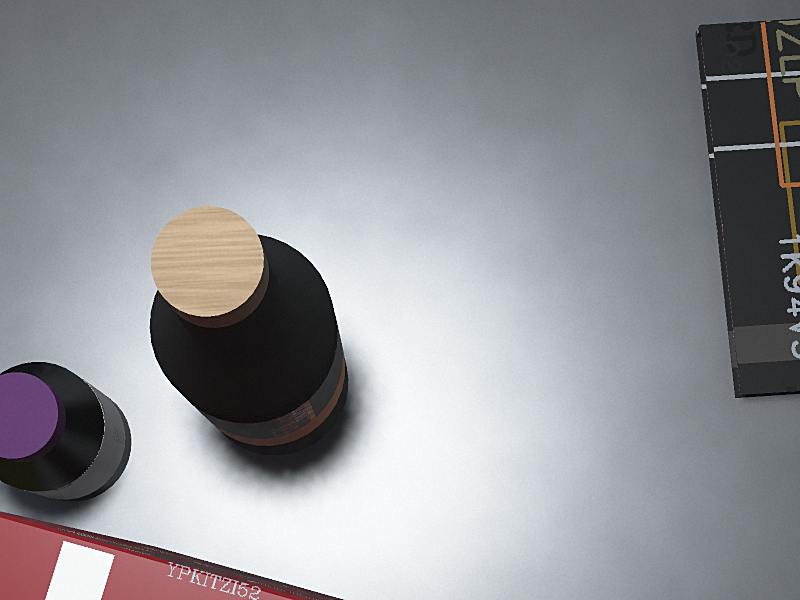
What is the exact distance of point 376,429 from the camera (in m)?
0.632

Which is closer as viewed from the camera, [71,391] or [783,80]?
[71,391]

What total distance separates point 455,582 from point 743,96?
0.771ft

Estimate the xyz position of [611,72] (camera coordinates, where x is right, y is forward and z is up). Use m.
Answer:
(0.091, 0.661, 0.098)

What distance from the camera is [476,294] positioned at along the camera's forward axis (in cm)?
64.3

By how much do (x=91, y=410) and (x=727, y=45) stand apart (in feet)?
1.000

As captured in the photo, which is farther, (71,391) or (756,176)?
(756,176)

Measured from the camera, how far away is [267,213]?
649mm

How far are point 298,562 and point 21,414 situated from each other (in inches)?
5.62

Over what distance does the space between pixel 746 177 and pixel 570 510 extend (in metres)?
0.156

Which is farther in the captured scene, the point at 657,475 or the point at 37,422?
the point at 657,475

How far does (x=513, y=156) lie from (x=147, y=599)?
1.163ft

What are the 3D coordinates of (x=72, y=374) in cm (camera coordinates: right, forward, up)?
(-12.0, 56.5, -2.7)

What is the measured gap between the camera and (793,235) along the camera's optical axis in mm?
636

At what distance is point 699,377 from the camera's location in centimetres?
63.6

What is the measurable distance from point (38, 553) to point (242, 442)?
0.830ft

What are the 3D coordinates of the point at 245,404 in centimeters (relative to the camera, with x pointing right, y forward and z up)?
(-4.9, 48.8, -3.3)

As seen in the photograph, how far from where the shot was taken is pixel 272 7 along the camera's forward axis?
667 millimetres

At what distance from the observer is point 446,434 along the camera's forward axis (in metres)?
0.631

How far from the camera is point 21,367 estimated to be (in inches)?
22.14

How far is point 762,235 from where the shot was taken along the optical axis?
0.636m
